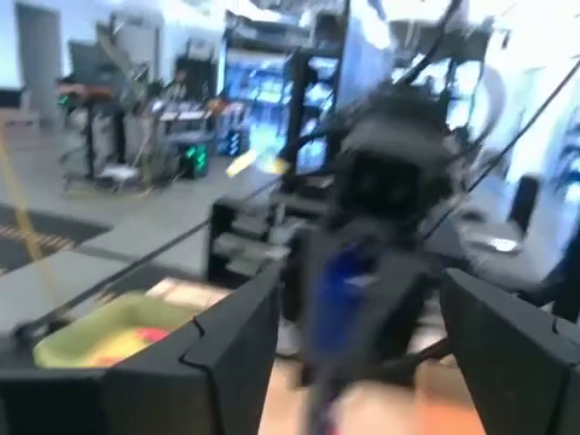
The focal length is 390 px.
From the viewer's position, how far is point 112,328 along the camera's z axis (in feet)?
2.25

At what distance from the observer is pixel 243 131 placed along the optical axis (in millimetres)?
5758

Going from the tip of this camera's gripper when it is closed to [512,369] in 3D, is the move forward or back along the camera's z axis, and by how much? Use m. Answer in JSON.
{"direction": "back", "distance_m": 0.039}

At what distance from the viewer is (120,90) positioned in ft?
14.46

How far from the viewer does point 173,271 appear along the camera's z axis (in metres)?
2.86

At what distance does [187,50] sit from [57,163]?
2212 mm

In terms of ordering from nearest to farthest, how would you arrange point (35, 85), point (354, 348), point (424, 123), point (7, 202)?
point (354, 348), point (424, 123), point (7, 202), point (35, 85)

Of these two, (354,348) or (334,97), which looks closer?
(354,348)

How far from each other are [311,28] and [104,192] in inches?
129.62

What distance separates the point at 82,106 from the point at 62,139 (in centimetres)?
180.0

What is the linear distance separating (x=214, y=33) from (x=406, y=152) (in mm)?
5789

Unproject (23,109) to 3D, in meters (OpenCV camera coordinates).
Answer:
(-3.718, -1.516, 5.830)

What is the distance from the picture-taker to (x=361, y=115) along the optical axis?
27.1 cm

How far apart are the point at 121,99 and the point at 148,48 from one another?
3.281 ft

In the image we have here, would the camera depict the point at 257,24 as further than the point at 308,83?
Yes

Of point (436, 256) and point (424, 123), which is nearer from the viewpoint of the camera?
point (424, 123)

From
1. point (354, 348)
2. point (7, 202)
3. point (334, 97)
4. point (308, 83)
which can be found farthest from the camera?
point (7, 202)

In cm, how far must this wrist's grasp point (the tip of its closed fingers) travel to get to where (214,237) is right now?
15.7

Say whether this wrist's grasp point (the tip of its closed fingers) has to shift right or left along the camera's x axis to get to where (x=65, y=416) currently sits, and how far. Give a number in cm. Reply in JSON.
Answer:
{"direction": "left", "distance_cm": 4.1}

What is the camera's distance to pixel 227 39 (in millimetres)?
5380

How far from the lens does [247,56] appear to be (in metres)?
5.41

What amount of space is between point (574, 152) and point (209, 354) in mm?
5203

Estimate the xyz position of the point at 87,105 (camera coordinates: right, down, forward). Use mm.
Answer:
(-2085, -1158, 4255)

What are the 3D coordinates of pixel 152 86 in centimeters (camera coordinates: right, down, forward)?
(-158.9, -153.1, 473.6)

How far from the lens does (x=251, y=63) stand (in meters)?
5.44

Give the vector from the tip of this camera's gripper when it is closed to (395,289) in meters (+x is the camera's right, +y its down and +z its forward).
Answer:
(0.031, 0.015, 0.077)

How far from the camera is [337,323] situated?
0.16 m
